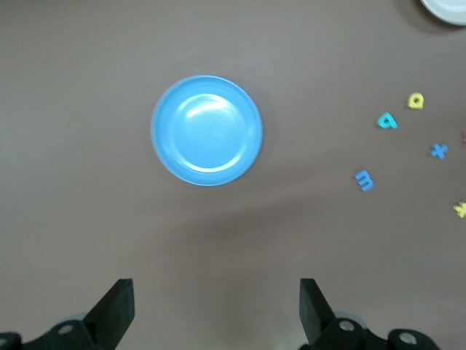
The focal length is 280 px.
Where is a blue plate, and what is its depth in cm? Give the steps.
Position in the image: (206, 125)
Opposite edges: (151, 130), (261, 130)
Apparent size = 261 - 151 = 110 px
True size ~ 19.9 cm
Depth = focal length * true size / apparent size = 280 * 19.9 / 110 = 50.7 cm
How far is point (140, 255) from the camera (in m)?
0.58
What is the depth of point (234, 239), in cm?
57.3
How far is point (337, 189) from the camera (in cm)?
55.3
